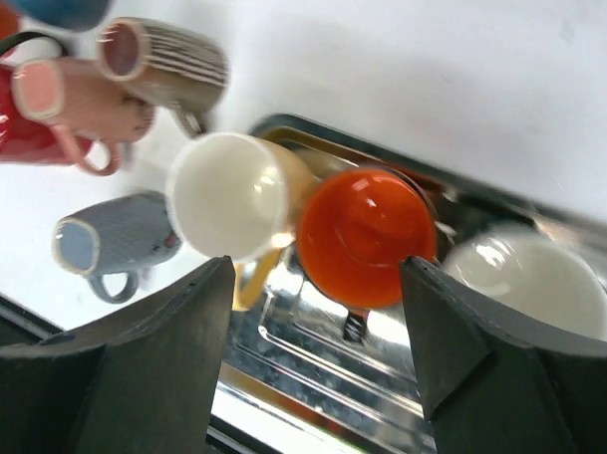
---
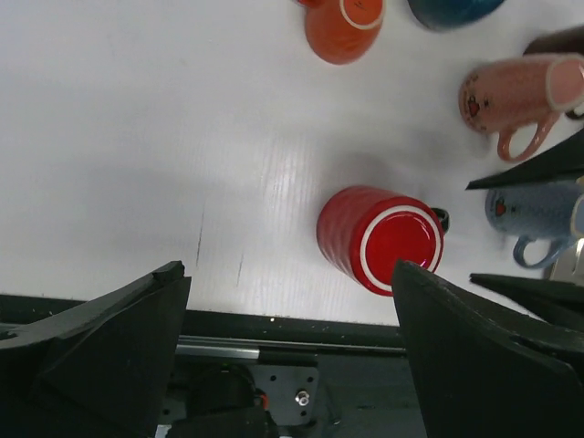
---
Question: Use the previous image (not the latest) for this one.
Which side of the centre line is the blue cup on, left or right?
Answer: left

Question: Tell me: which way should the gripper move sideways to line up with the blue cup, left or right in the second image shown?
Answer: right

